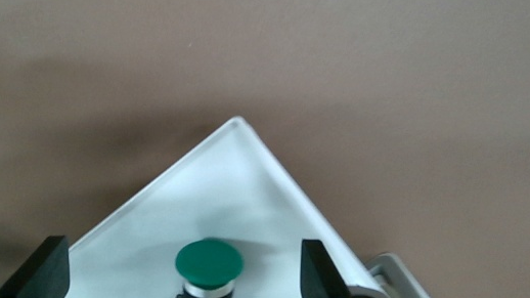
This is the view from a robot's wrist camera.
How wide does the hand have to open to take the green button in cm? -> 3.4
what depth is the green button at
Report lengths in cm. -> 22.4
